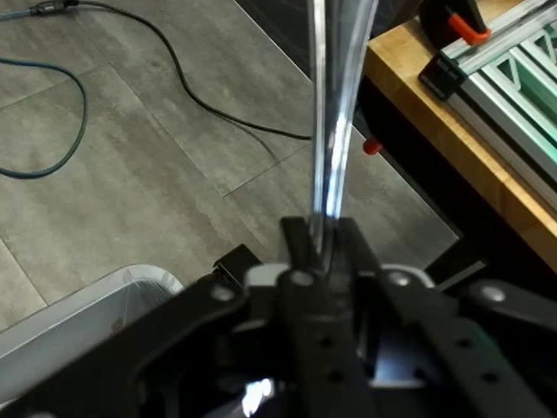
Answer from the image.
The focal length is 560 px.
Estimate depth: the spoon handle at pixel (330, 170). 16.0 cm
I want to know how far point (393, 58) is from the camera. 60.8 cm
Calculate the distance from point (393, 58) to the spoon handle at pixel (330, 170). 48.4 cm
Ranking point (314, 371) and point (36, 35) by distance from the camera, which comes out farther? Point (36, 35)
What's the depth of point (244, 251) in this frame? 115.2 cm
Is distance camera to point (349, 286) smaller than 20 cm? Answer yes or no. Yes
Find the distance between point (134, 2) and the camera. 155.2 cm
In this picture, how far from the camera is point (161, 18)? 156.0 cm
